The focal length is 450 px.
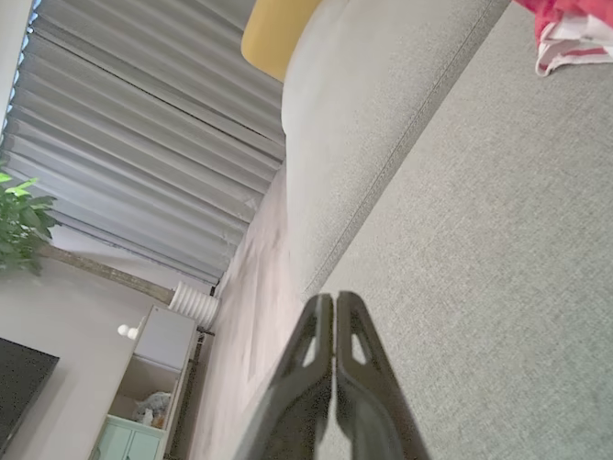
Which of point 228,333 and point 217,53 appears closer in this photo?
point 228,333

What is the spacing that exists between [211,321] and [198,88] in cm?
177.3

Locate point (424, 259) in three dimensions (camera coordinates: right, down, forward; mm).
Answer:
(74, 19, 281)

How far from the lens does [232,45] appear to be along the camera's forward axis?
11.355ft

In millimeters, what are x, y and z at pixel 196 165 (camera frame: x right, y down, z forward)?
(-888, -513, 3806)

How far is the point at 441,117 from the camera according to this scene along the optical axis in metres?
0.390

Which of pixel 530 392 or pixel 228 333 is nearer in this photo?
pixel 530 392

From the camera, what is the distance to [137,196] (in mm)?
3895

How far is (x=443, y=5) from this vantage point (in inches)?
23.02

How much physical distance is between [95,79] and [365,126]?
11.277ft

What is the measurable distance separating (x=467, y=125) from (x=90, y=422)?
9.498ft

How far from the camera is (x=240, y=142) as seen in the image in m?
3.740

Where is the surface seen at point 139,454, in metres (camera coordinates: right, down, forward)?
(-0.834, 1.118, 2.194)

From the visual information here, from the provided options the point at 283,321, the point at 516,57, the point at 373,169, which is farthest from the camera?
the point at 283,321

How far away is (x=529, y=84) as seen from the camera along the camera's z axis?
0.268 meters

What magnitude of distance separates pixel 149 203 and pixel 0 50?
4.743 feet

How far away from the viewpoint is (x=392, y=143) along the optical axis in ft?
1.930

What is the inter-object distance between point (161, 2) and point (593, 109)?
364.5 cm

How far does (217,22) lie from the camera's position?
11.150ft

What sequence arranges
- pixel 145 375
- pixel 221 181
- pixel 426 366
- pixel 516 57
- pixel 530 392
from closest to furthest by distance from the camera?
pixel 530 392 < pixel 426 366 < pixel 516 57 < pixel 145 375 < pixel 221 181

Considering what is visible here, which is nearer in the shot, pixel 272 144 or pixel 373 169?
pixel 373 169

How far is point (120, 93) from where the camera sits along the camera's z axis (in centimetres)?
356.3

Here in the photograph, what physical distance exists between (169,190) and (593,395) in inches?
155.72
